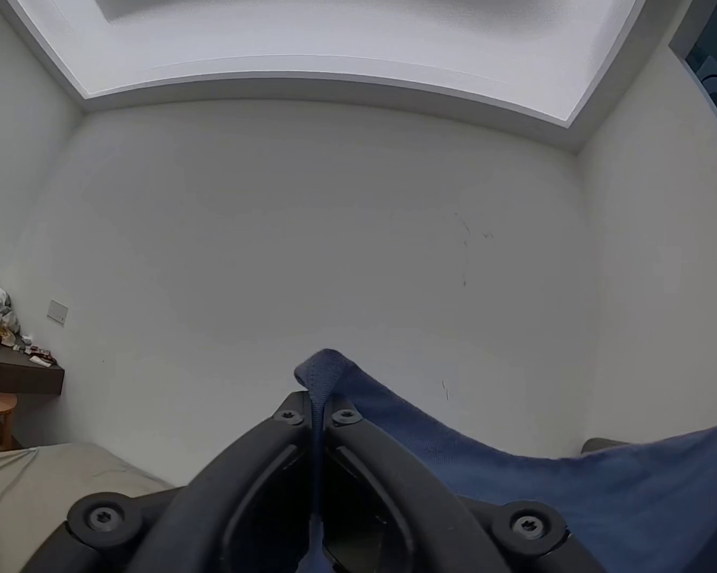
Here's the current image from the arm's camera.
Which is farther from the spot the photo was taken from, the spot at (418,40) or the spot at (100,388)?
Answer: The spot at (418,40).
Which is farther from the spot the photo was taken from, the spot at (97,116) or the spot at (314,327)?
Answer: The spot at (97,116).
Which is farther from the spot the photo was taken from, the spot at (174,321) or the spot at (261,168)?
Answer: The spot at (261,168).
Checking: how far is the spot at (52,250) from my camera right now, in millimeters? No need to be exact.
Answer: 1109 mm.
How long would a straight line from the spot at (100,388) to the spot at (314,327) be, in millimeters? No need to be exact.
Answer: 996 mm.
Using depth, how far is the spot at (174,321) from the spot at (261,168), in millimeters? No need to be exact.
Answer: 756 mm.
